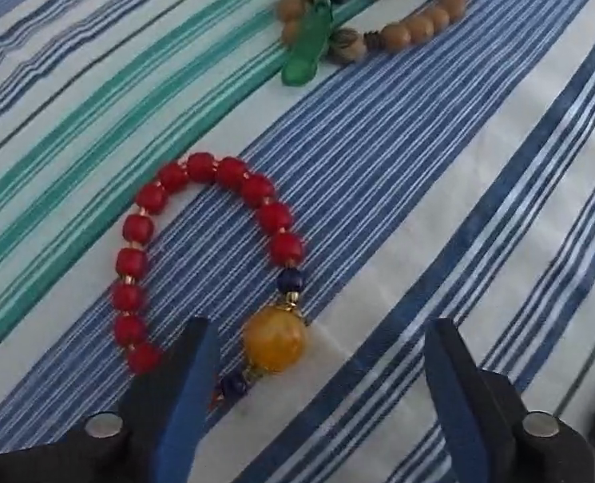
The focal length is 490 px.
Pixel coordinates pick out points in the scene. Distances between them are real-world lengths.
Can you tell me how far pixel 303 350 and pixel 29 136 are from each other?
4.98 inches

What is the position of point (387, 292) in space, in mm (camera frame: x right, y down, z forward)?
(26, 15, 141)

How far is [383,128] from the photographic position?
0.524 feet

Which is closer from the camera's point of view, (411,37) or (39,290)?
(39,290)

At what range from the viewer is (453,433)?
9.3cm

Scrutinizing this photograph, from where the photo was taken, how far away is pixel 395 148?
157mm

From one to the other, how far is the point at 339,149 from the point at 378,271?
42mm

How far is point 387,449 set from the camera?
0.127m

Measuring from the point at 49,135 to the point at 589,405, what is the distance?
205 mm

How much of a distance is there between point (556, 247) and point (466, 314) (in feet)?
0.129

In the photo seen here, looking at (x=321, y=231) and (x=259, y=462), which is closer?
(x=259, y=462)

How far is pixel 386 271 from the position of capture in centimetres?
14.3

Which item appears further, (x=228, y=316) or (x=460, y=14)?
(x=460, y=14)

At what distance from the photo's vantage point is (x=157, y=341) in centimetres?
13.8

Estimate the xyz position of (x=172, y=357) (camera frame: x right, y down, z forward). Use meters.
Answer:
(-0.026, 0.025, 0.100)

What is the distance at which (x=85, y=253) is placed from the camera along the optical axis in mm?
148

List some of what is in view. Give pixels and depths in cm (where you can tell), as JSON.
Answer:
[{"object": "green pendant", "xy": [304, 57], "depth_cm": 16.4}, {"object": "red bead bracelet", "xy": [204, 235]}, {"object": "amber bead", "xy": [273, 345], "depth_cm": 12.6}]

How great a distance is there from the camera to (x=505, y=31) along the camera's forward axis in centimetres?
17.6
